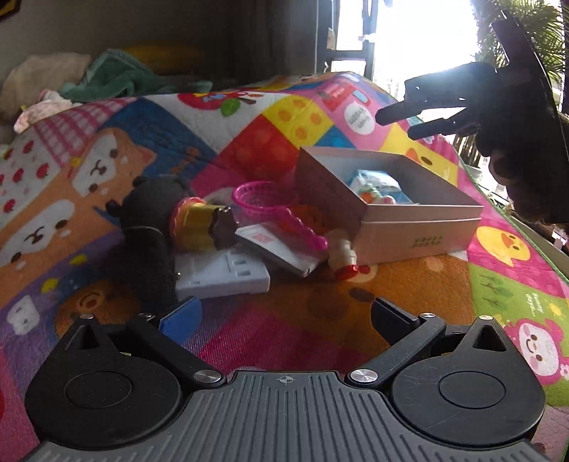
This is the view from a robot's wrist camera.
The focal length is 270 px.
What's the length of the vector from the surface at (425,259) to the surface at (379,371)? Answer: 26.1 cm
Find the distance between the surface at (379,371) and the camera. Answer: 6.3 cm
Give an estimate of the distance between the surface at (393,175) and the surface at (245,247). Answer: 30.8 cm
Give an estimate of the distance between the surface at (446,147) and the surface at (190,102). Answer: 60.6 cm
